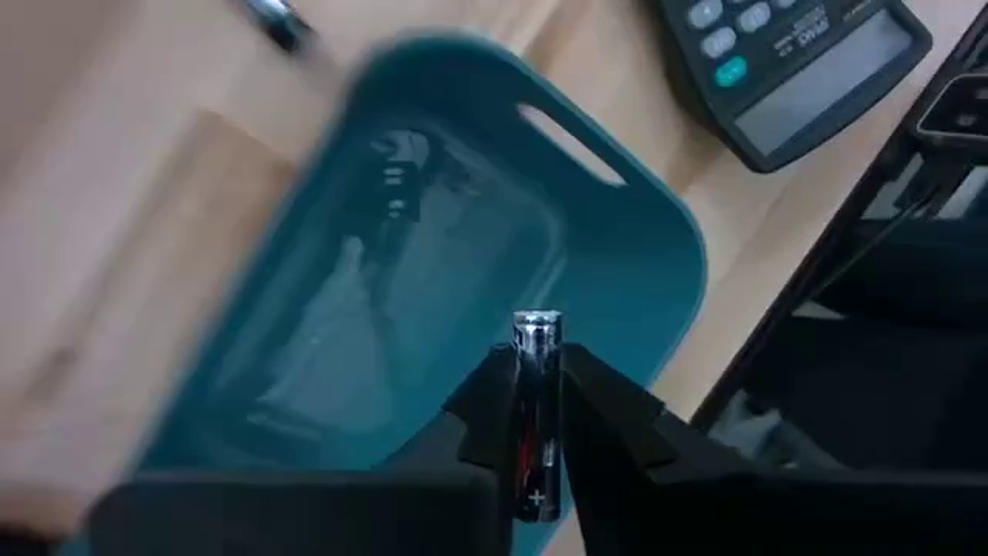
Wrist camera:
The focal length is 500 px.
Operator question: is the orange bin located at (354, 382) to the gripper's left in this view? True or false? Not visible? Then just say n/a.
n/a
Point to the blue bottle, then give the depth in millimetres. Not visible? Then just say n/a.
n/a
